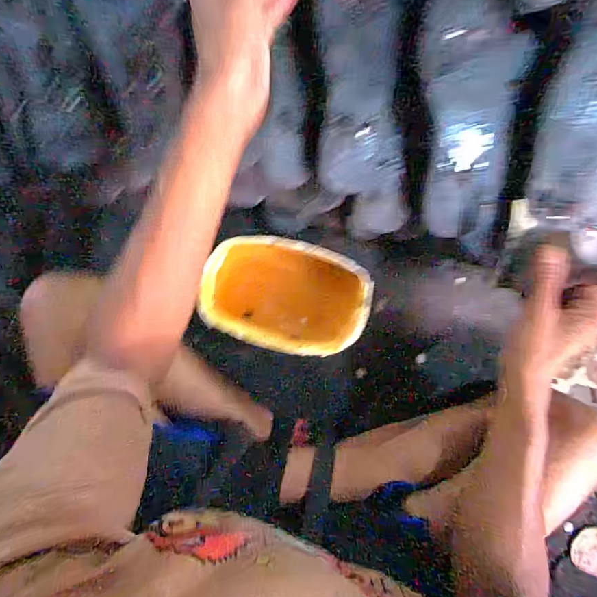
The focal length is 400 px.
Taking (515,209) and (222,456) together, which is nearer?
(515,209)

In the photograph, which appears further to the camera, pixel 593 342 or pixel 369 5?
pixel 593 342

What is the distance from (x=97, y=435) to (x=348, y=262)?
31.5 cm

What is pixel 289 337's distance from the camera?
514 mm

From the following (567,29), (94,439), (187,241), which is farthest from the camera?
(567,29)

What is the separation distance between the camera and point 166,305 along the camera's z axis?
12.97 inches

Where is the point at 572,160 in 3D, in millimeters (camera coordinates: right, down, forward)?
(291, -147, 439)

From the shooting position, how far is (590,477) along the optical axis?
548mm

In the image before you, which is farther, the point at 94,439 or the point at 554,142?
the point at 554,142

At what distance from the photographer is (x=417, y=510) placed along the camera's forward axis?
0.446 m

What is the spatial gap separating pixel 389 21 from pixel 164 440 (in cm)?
51.1

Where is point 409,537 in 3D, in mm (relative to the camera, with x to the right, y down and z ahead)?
(118, 256, 435)

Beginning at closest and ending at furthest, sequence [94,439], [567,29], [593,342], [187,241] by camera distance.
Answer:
1. [94,439]
2. [187,241]
3. [567,29]
4. [593,342]

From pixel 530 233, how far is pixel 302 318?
267mm

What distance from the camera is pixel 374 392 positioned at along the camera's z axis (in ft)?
1.672

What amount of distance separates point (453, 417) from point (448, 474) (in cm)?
6.1

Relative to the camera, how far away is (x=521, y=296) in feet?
1.378

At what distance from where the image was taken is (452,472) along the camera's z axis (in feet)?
1.466

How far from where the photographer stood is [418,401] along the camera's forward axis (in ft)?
1.607

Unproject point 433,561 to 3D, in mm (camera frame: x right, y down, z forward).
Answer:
(137, 269, 418)

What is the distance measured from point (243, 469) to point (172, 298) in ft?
0.812

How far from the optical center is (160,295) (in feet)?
1.058

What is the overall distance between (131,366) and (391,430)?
32.0 cm
